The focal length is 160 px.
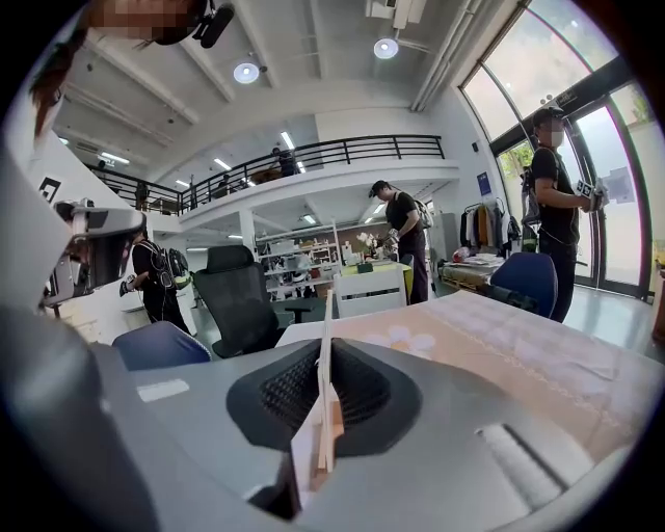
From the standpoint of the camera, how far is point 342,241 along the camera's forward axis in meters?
8.28

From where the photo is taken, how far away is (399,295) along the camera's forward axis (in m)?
0.77

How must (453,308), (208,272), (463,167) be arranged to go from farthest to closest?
(463,167), (208,272), (453,308)

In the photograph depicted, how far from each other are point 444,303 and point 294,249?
10.670 feet

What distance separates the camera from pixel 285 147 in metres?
5.11

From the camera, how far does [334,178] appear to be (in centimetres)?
316.8

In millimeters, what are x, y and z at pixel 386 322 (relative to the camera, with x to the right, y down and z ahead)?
(170, 186, 454)

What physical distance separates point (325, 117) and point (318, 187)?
2.27 meters

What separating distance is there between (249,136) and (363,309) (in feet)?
20.14

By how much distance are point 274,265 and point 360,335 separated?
12.403ft

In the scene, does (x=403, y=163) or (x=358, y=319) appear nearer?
(x=358, y=319)

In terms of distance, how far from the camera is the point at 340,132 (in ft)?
11.01

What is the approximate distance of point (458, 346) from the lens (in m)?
0.26

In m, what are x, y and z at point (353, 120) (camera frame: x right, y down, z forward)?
(0.600, -3.806, 3.291)

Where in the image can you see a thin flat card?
(327, 312)

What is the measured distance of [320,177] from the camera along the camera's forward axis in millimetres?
3117

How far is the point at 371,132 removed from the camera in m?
3.28

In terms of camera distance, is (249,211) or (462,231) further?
(249,211)
